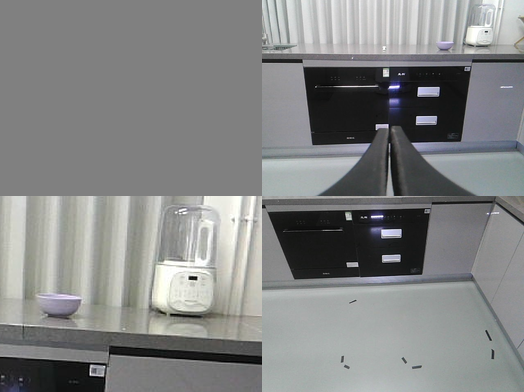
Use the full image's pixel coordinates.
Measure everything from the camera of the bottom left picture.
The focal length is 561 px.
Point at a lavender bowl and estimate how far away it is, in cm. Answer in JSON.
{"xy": [58, 303], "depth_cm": 158.4}
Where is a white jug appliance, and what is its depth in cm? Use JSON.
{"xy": [186, 260], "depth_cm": 192.7}
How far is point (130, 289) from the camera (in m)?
2.106
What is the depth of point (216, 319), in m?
1.889
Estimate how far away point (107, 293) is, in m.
2.102
